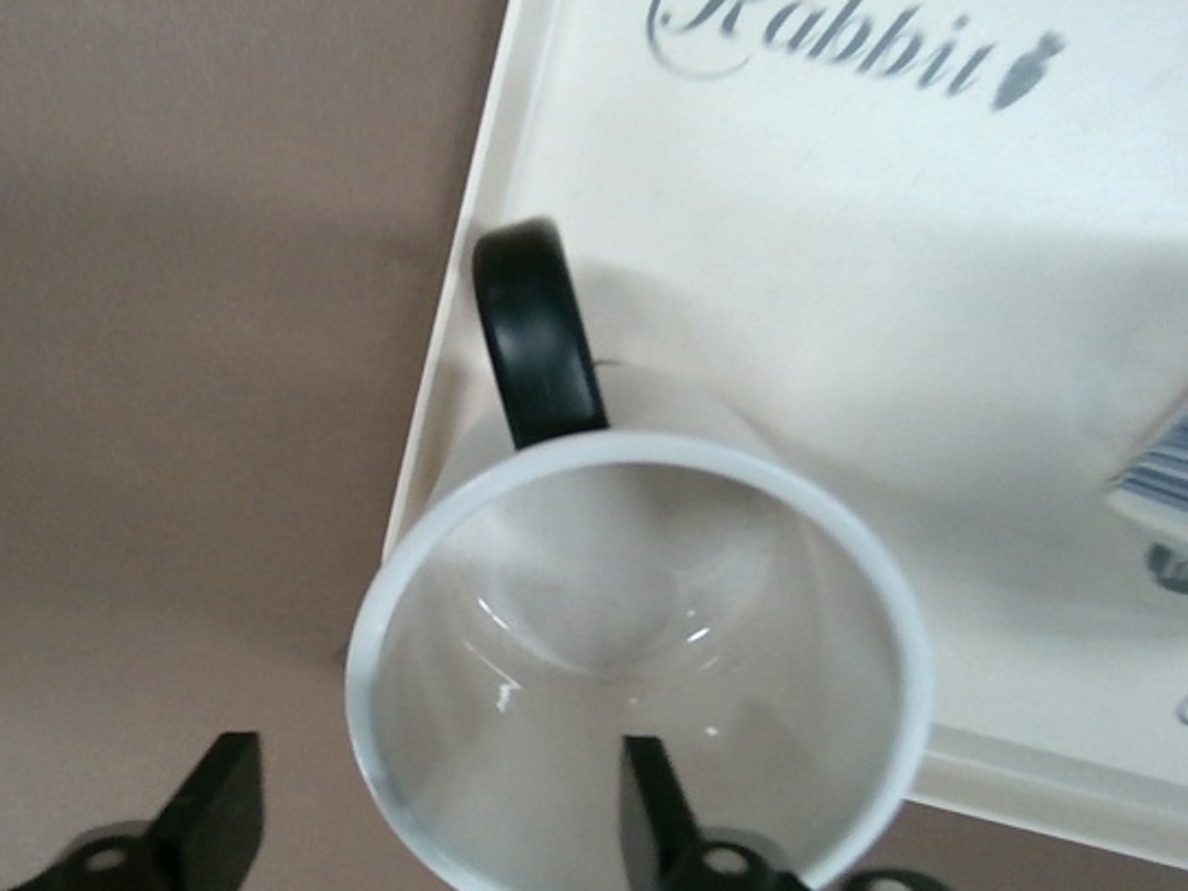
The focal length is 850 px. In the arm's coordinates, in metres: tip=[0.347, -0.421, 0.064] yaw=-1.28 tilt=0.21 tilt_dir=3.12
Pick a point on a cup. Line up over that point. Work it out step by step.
Cup: at (637, 677)
Going straight down, the gripper lands at: (438, 800)
Error right in the image ~ 0.044 m
Error up in the image ~ -0.009 m (measured parallel to the ground, though from here the point appears above the landing spot)
Image right, in the arm's axes = (cos(yaw), sin(yaw)) = (cos(-1.28), sin(-1.28)) = (0.287, -0.958)
Image up, in the arm's axes = (-sin(yaw), cos(yaw)) = (0.958, 0.287)
Move = error right * image right + error up * image up = 0.044 * (0.287, -0.958) + (-0.009) * (0.958, 0.287) = (0.004, -0.045) m
Target = tip + move = (0.347, -0.421) + (0.004, -0.045) = (0.351, -0.466) m
Length of the move = sqrt(0.004**2 + (-0.045)**2) = 0.045 m
Lined up to begin with (within 0.02 m)? 0.045 >= 0.02, so no
